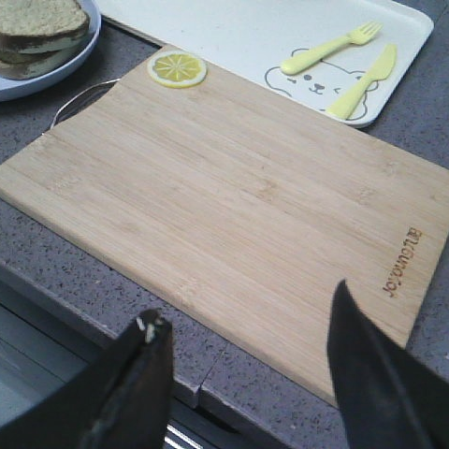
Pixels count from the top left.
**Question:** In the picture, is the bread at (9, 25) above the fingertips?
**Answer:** yes

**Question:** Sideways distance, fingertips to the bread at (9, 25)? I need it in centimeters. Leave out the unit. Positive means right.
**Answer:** -21.1

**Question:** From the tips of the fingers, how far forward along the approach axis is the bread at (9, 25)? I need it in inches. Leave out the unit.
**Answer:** 13.8

